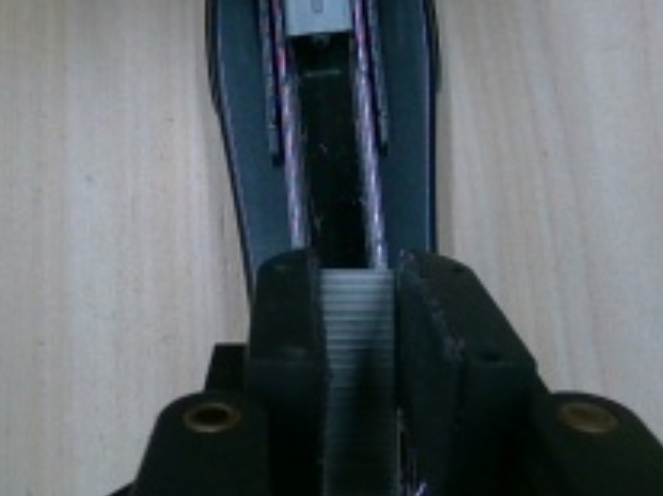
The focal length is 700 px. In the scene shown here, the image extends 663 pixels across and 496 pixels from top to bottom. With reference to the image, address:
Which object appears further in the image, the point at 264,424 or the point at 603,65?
the point at 603,65

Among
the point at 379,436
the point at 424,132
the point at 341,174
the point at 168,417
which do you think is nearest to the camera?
the point at 168,417

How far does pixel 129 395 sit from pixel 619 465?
12.2 cm

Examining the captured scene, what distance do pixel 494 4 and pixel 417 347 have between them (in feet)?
0.375

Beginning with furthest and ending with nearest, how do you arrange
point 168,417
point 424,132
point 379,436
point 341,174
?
point 424,132 > point 341,174 > point 379,436 > point 168,417

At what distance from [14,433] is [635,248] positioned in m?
0.151

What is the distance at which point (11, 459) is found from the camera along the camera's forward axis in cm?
15.9

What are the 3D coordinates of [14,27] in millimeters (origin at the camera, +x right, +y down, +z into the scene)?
(-82, -57, 178)

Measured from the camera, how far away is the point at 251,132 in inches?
6.06

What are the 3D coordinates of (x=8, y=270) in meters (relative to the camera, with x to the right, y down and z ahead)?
(-0.080, 0.006, 0.167)

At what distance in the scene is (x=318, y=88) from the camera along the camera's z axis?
131 millimetres

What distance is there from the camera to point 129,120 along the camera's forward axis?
172 mm

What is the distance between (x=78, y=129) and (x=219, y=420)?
12.2 centimetres

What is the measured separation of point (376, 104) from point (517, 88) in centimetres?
5.5

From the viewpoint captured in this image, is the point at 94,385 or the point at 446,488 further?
the point at 94,385

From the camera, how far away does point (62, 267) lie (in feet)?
0.546

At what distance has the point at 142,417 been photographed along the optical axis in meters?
0.160

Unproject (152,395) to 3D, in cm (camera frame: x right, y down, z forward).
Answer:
(-4.2, 3.5, 16.1)

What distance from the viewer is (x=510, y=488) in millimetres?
77

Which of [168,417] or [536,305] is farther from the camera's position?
[536,305]

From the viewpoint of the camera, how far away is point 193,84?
17.3 cm

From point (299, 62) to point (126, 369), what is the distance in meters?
0.082

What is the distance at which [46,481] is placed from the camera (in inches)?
6.22
